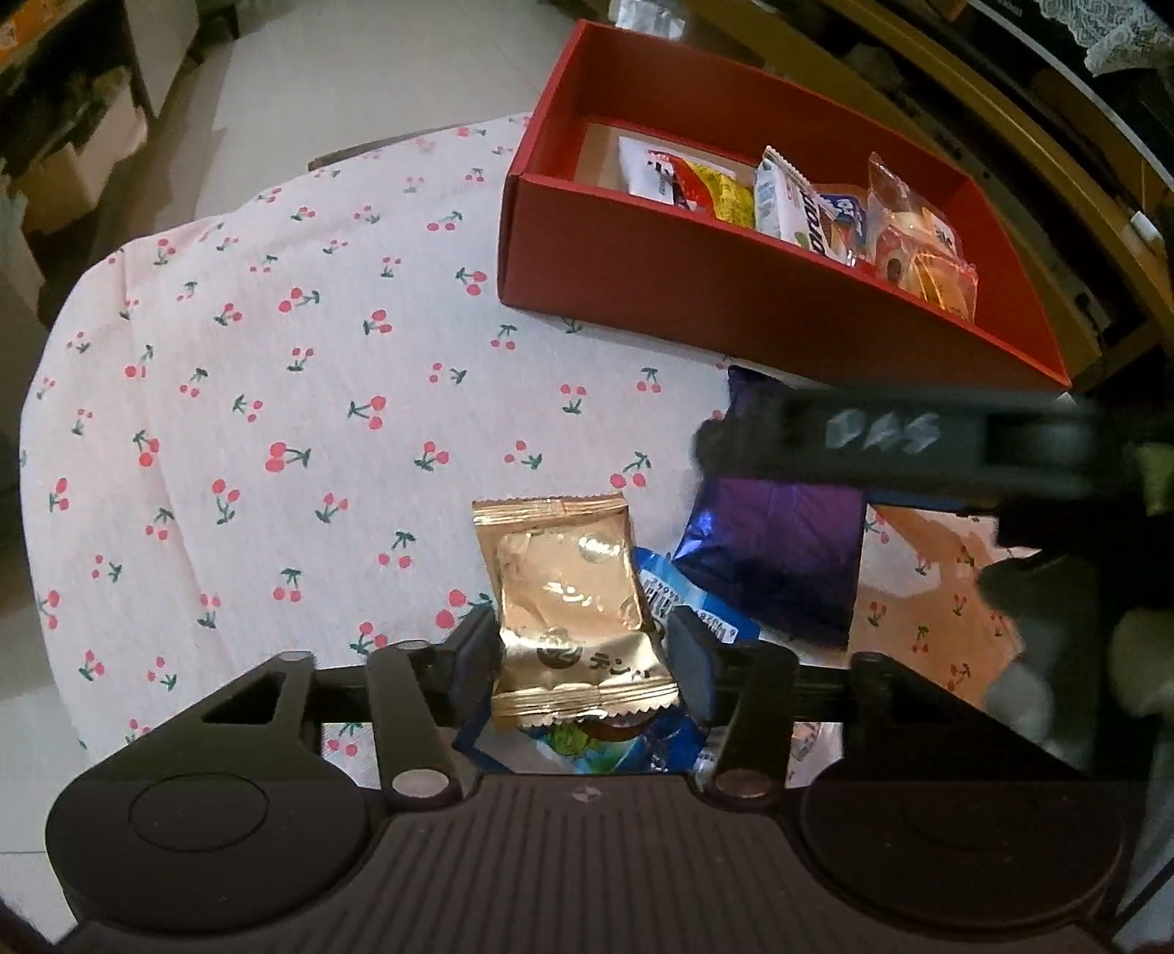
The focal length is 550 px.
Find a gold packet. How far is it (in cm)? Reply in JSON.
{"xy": [580, 654], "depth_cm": 14.2}
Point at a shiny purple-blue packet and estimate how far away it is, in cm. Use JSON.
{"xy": [772, 548], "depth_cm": 19.2}
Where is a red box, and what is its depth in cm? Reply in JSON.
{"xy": [585, 249], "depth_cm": 18.7}
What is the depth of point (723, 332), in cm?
22.1
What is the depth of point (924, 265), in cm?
21.5
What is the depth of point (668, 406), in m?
0.218
